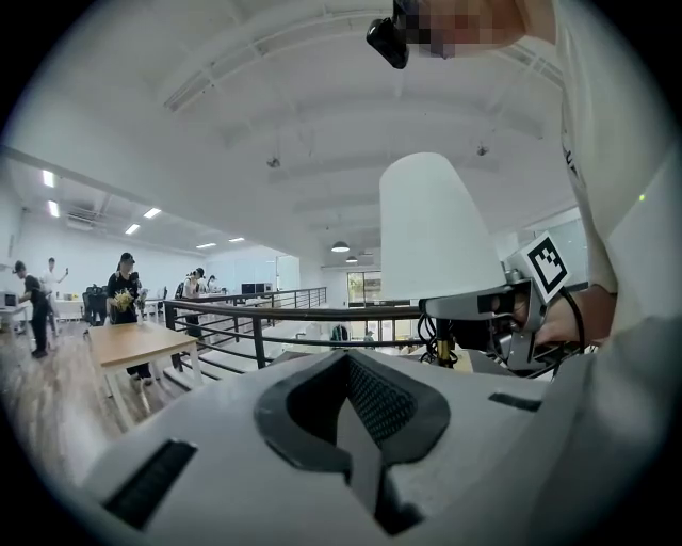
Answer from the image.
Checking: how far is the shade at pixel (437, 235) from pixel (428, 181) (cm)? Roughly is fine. 7 cm
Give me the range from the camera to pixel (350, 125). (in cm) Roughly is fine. 218 cm
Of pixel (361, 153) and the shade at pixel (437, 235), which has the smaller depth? the shade at pixel (437, 235)
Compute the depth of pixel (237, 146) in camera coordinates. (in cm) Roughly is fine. 217 cm
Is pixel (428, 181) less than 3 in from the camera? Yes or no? no
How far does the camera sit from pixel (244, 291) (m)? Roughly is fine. 4.55 m
